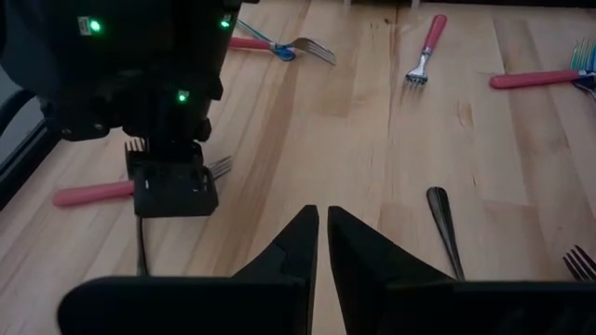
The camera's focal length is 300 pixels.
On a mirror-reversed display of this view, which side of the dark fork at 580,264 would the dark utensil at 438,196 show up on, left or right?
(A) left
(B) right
(B)
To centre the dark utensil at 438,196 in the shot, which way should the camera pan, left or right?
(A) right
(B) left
(A)
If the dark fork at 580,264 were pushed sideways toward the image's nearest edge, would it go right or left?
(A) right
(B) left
(A)
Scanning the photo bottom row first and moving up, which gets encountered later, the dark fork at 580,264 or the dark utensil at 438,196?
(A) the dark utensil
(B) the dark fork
(A)
